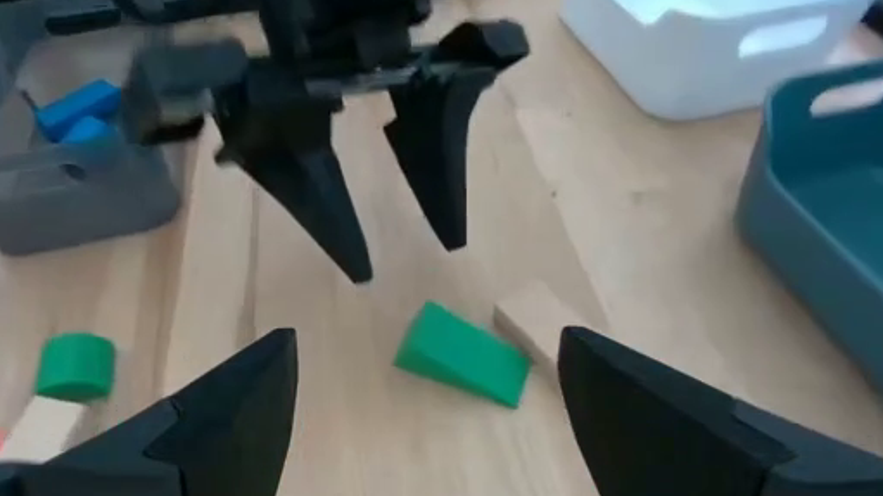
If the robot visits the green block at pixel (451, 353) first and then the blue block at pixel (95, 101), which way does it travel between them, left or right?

left

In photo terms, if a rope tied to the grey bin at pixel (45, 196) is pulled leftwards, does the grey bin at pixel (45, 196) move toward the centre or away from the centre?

away from the centre

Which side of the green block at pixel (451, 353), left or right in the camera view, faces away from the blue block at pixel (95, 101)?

right

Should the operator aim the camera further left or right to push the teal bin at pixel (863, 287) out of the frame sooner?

left

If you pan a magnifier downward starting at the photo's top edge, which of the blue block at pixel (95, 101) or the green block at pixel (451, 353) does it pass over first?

the blue block

